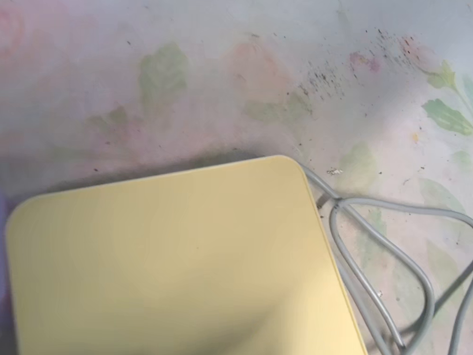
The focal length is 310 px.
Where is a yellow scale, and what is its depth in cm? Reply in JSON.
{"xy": [176, 283], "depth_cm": 12.3}
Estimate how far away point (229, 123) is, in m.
0.195
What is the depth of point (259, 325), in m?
0.126
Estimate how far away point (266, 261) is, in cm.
13.7
